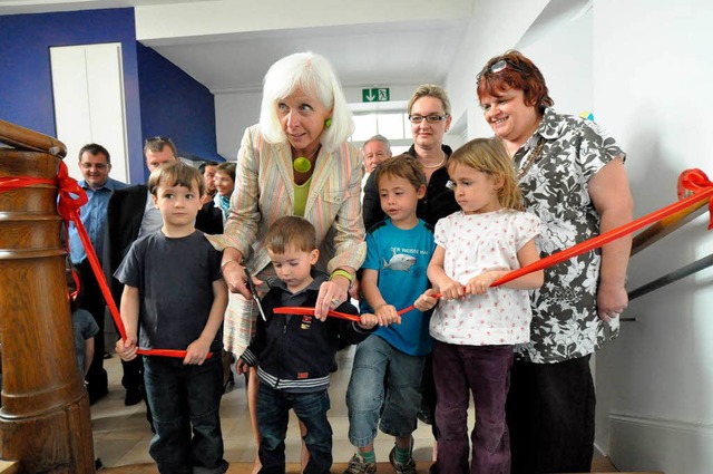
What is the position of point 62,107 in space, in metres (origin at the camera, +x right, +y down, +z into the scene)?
(-3.60, -1.58, 5.40)

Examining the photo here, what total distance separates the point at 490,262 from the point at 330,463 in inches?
35.4

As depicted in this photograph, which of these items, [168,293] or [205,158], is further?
[205,158]

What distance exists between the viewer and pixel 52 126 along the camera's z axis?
541 centimetres

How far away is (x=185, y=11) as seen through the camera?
5402 millimetres

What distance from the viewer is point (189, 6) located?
5375 mm

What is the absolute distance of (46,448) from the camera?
1.15 metres

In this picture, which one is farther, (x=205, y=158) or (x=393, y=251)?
(x=205, y=158)

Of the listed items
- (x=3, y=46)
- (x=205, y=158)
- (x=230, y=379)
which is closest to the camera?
(x=230, y=379)

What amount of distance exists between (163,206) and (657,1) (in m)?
1.92

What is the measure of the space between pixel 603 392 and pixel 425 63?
6.30 meters

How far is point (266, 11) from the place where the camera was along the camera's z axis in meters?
5.36

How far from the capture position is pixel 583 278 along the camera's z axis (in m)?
1.46

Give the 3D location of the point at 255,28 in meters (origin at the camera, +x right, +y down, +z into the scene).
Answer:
(-1.23, -2.55, 5.38)

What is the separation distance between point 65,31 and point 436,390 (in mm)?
6125

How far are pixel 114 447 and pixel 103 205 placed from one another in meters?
1.76

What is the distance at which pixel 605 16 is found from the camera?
193cm

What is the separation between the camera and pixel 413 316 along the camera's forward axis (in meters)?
1.65

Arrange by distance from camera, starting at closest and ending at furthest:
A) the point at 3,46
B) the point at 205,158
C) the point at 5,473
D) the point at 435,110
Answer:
the point at 5,473 < the point at 435,110 < the point at 3,46 < the point at 205,158

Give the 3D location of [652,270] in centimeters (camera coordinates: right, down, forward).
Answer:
(113, 13, 168)

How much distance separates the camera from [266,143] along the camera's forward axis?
1.55m

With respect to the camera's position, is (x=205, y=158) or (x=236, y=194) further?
(x=205, y=158)

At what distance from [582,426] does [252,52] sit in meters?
6.44
